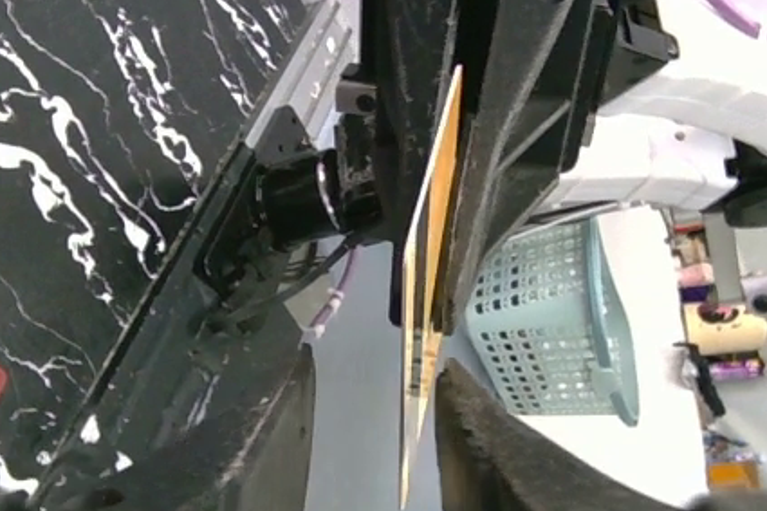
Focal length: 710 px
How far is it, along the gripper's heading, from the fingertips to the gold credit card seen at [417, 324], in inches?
0.2 in
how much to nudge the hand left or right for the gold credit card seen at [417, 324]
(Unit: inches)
Right 0.4 in
